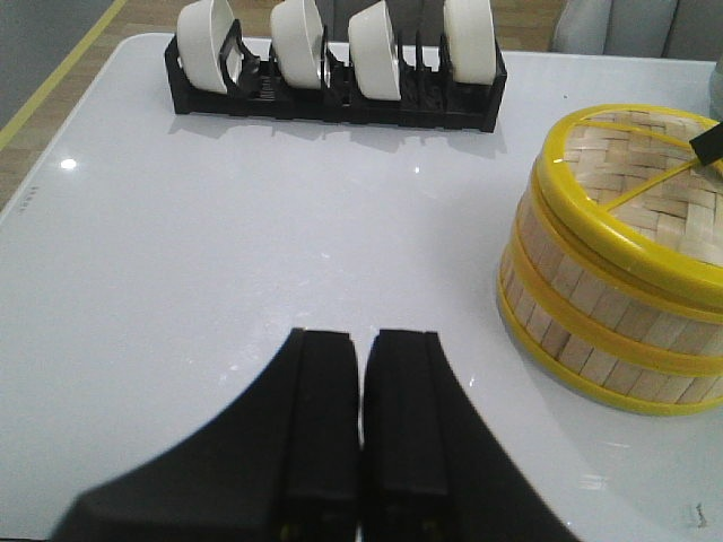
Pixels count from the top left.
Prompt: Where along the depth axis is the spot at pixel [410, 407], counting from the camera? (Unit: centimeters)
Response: 9.0

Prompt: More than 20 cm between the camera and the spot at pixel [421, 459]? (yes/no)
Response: No.

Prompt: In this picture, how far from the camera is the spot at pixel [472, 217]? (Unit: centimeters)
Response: 58.6

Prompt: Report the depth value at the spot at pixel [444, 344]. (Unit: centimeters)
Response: 46.7

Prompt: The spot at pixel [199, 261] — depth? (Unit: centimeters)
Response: 51.9

